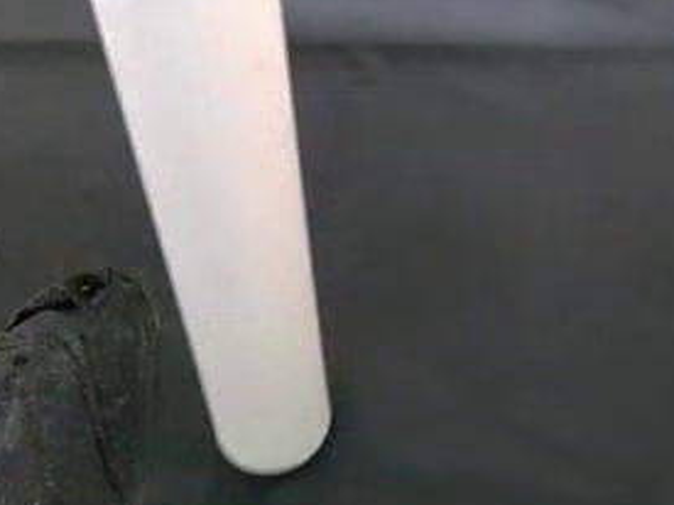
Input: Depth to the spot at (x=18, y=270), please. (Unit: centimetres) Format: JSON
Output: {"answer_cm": 29.6}
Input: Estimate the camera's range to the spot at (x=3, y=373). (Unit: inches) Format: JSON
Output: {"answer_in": 3.2}
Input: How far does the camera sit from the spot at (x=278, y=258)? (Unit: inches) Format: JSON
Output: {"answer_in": 7.9}
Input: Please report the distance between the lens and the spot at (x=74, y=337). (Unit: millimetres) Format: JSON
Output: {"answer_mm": 89}
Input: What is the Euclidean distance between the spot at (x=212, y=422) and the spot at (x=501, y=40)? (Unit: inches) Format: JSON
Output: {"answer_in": 8.1}
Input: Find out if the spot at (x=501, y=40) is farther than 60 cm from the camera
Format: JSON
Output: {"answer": false}
